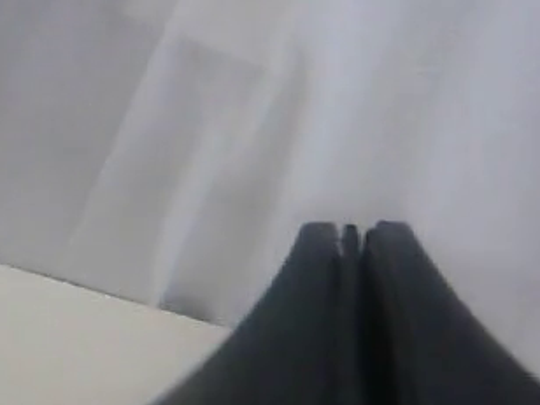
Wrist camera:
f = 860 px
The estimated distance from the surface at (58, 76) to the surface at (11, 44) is 0.040 meters.
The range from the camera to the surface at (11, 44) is 0.653 meters.
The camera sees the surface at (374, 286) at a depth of 0.099 meters.
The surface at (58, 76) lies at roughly 0.664 meters from the camera.
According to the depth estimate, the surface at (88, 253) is 0.724 meters from the camera.
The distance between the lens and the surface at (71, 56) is 0.659 meters.
